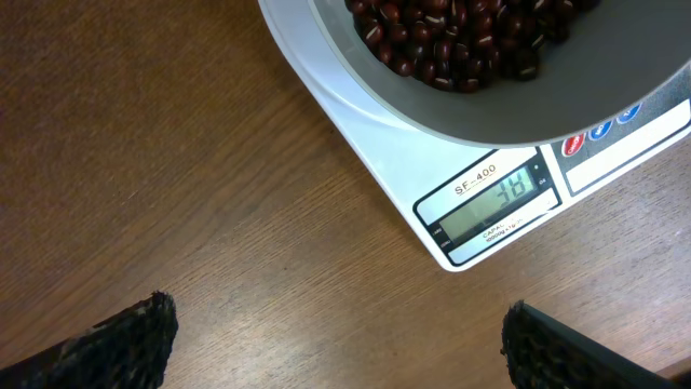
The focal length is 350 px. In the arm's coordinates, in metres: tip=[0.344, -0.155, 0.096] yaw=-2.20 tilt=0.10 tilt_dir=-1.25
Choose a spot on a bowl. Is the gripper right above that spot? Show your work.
Bowl: at (624, 52)
Spot straight below the gripper: (333, 186)
Offset right in the picture ≈ 0.088 m
Offset up in the picture ≈ 0.069 m
Picture right, in the arm's axes = (cos(yaw), sin(yaw)) = (cos(-2.20), sin(-2.20)) = (-0.589, -0.808)
Picture up, in the arm's axes = (-sin(yaw), cos(yaw)) = (0.808, -0.589)
Move = offset right · picture right + offset up · picture up = 0.088 · (-0.589, -0.808) + 0.069 · (0.808, -0.589) = (0.004, -0.112) m
New position = tip + move = (0.344, -0.155) + (0.004, -0.112) = (0.348, -0.267) m
Length of the move = √(0.004² + (-0.112)²) = 0.112 m
Lined up (within 0.02 m)? 0.112 ≥ 0.02, so no
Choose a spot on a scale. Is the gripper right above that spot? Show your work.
Scale: at (473, 195)
Spot straight below the gripper: (333, 186)
Offset right in the picture ≈ 0.072 m
Offset up in the picture ≈ 0.002 m
Picture right, in the arm's axes = (cos(yaw), sin(yaw)) = (cos(-2.20), sin(-2.20)) = (-0.589, -0.808)
Picture up, in the arm's axes = (-sin(yaw), cos(yaw)) = (0.808, -0.589)
Move = offset right · picture right + offset up · picture up = 0.072 · (-0.589, -0.808) + 0.002 · (0.808, -0.589) = (-0.041, -0.059) m
New position = tip + move = (0.344, -0.155) + (-0.041, -0.059) = (0.303, -0.214) m
Length of the move = √((-0.041)² + (-0.059)²) = 0.072 m
Lined up (within 0.02 m)? 0.072 ≥ 0.02, so no
